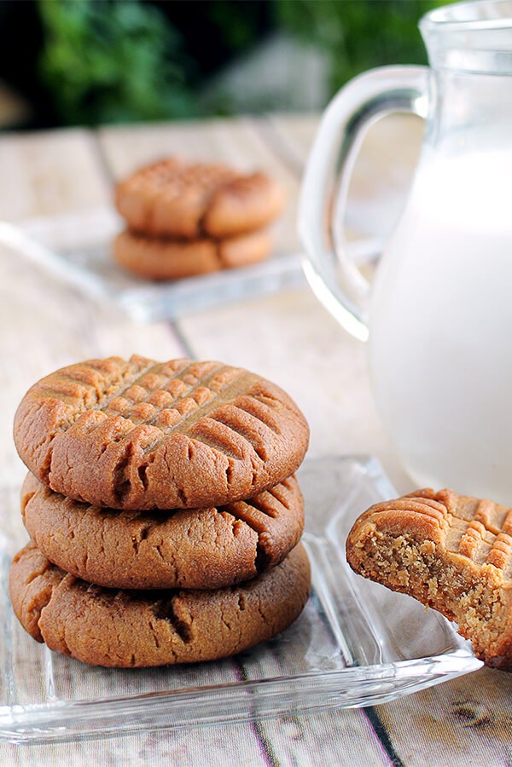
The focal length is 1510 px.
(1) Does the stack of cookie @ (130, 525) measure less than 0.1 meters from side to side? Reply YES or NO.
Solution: YES
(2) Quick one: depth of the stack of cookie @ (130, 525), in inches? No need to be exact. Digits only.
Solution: 13
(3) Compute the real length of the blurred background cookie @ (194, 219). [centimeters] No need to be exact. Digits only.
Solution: 7
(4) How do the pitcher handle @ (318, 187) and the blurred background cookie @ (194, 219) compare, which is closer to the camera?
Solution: pitcher handle
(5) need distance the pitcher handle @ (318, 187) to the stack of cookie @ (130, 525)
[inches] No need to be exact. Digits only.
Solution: 6
